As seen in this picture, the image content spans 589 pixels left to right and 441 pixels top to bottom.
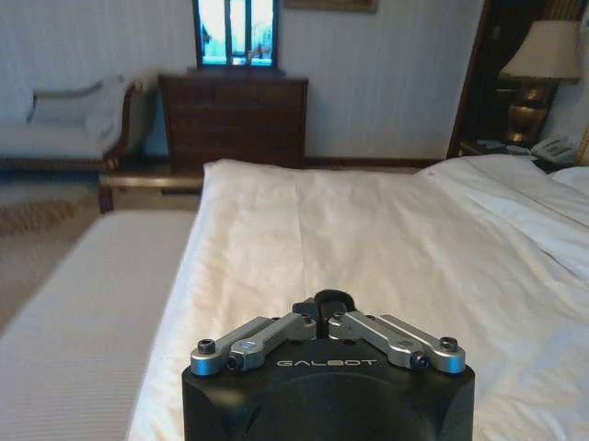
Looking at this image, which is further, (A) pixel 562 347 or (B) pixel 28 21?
(B) pixel 28 21

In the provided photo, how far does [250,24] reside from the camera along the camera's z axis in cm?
305.5

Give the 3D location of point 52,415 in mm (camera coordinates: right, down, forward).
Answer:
(-503, 401, 748)

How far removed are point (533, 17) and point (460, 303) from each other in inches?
119.27

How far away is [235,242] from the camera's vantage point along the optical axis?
1.076 meters

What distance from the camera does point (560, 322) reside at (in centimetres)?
81.5

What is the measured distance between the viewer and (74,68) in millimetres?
3131

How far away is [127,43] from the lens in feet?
10.089

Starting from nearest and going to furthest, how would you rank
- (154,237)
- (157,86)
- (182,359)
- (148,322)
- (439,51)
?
(182,359)
(148,322)
(154,237)
(157,86)
(439,51)

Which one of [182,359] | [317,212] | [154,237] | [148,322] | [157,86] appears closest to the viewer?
[182,359]

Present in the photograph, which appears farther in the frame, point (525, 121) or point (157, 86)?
point (157, 86)

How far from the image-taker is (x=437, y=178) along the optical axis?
1674mm

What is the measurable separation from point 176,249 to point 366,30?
278.9cm

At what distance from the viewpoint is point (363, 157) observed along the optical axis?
3.700m

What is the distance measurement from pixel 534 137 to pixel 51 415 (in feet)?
9.186

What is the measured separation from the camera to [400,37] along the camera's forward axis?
322.6 cm

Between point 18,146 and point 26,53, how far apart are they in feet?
3.070

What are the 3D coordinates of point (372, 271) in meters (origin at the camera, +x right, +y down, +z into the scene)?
(0.205, 0.127, 0.962)

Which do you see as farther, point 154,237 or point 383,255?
point 154,237

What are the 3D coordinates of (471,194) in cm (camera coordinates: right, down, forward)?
(70.5, -11.8, 143.8)

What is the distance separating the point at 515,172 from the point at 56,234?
8.527 feet

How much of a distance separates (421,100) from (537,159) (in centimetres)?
165.5

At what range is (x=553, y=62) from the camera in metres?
2.057
